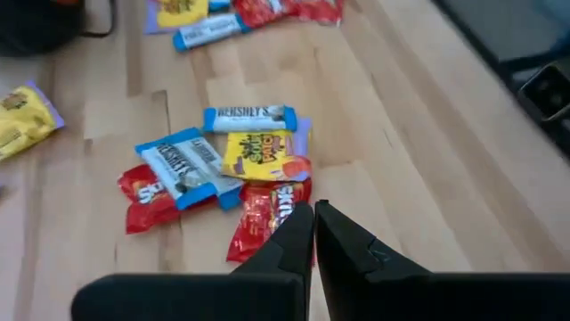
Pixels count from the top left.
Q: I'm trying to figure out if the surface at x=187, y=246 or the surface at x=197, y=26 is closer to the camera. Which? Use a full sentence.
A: Between the surface at x=187, y=246 and the surface at x=197, y=26, the one closer to the camera is the surface at x=187, y=246.
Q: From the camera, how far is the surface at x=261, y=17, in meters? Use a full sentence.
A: From where the picture was taken, the surface at x=261, y=17 is about 0.366 m away.
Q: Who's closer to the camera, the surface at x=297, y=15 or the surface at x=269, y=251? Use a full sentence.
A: Between the surface at x=297, y=15 and the surface at x=269, y=251, the one more in the foreground is the surface at x=269, y=251.
